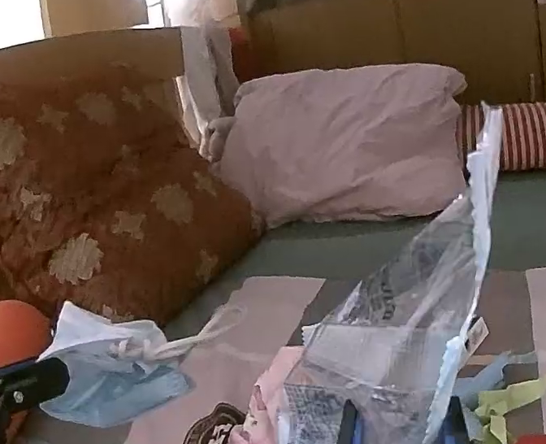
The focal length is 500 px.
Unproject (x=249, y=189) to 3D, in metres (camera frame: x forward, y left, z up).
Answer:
(0.976, 0.048, 0.064)

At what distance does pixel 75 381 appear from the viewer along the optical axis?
0.769 feet

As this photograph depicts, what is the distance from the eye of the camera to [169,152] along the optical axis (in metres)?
0.835

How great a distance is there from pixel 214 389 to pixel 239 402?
0.142 ft

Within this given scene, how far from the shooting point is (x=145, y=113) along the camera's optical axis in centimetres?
83.6

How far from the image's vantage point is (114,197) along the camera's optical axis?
69.5 centimetres

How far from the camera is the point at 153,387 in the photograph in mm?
244

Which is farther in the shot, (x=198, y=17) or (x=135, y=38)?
(x=198, y=17)

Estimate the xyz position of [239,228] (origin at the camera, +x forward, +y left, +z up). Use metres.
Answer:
(0.838, 0.057, -0.011)

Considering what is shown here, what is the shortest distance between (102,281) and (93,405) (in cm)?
39.4

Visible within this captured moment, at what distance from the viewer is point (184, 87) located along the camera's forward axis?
47.15 inches

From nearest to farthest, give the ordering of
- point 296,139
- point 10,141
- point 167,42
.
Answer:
point 10,141 < point 296,139 < point 167,42

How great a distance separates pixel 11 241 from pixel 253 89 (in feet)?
2.190

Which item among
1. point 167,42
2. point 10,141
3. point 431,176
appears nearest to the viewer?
point 10,141

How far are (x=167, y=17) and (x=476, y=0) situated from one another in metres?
0.947

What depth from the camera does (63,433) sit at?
1.643 feet

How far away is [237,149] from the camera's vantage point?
1.008m

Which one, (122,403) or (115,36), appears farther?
(115,36)

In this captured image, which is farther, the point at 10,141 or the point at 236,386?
the point at 10,141

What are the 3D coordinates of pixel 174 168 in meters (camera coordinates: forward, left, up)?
(0.801, 0.162, 0.087)

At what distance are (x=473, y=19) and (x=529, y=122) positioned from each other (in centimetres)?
44.5

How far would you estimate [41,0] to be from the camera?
208.5 cm

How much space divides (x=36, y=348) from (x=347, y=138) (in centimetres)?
66.8
